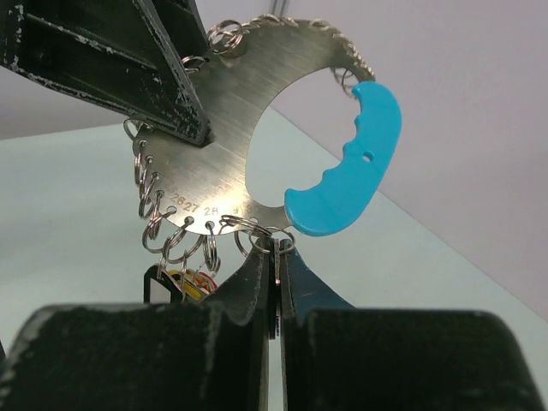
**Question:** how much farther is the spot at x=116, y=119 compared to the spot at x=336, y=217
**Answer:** Approx. 54.8 cm

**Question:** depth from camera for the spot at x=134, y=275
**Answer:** Approx. 44.5 cm

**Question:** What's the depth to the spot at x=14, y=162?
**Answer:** Approx. 53.1 cm

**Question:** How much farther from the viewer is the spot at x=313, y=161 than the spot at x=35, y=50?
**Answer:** Approx. 64.4 cm

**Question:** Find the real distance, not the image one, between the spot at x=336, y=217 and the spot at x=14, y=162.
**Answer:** Approx. 58.3 cm

